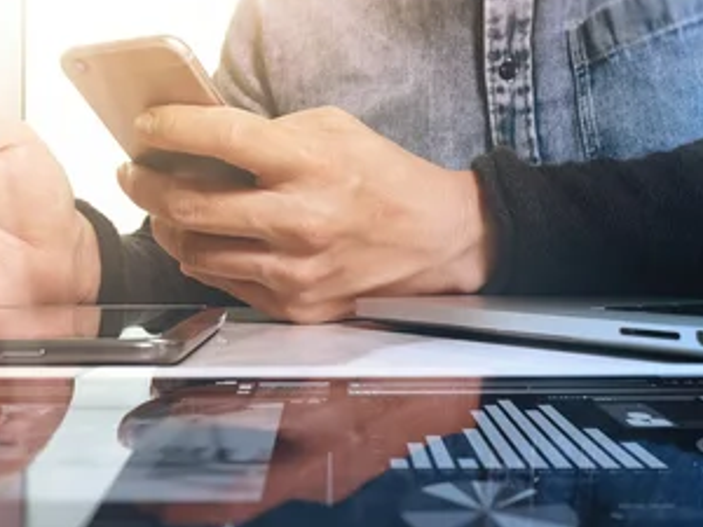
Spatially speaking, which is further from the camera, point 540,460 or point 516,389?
point 516,389

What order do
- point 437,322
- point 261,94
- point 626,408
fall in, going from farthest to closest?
point 261,94 > point 437,322 > point 626,408

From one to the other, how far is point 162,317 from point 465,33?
0.52 meters

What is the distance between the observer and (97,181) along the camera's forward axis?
1010mm

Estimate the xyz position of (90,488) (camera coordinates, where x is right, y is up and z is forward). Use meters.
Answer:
(-0.07, -0.06, 0.30)

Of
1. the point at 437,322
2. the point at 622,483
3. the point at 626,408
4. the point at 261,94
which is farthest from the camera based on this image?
the point at 261,94

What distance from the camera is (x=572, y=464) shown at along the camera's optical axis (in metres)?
0.33

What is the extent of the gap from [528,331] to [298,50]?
52 centimetres

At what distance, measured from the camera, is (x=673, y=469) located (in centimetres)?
33

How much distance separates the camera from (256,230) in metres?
0.79

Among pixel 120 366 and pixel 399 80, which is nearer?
pixel 120 366

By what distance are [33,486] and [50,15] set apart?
870 mm

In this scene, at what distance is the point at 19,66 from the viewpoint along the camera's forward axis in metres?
1.05

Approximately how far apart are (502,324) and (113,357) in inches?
9.6

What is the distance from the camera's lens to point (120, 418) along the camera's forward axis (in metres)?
0.40

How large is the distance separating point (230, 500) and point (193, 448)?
0.07 metres

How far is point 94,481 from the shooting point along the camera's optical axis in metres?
0.30

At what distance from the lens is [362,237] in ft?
2.67

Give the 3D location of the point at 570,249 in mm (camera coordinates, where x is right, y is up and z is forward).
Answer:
(180, 12, 858)

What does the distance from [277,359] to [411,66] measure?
0.55 meters

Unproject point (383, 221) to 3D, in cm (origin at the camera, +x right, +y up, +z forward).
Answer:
(3, 3, 83)

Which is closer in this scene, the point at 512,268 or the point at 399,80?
the point at 512,268

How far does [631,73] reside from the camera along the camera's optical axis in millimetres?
1063
